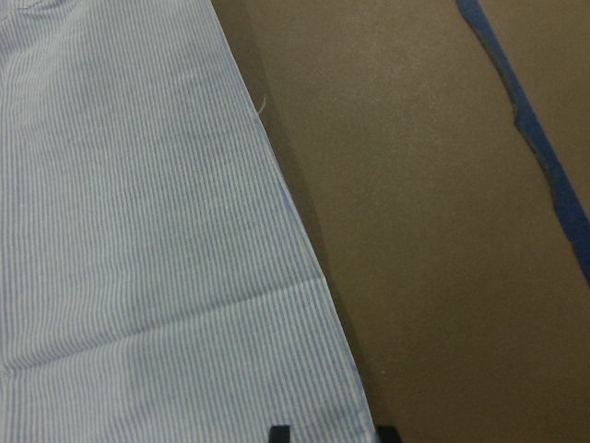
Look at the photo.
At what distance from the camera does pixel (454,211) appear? 18.3 centimetres
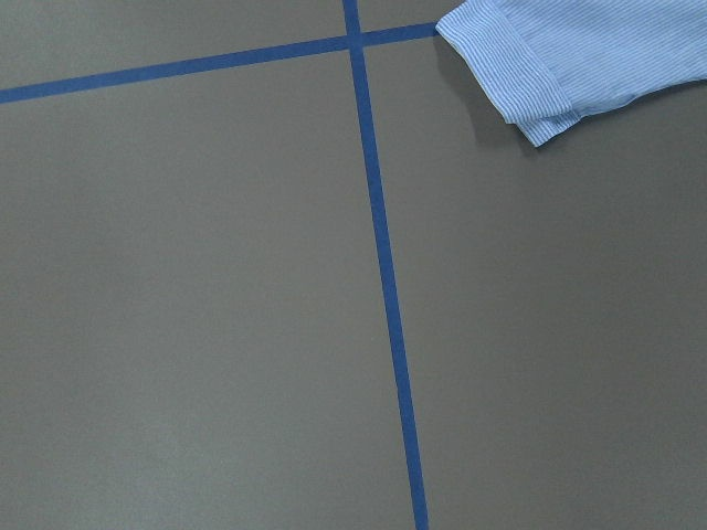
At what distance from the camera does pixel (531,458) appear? 37.3 centimetres
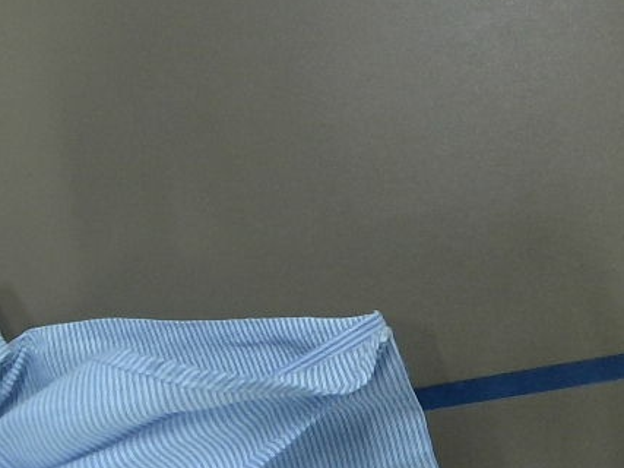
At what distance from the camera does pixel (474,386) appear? 28.9 centimetres
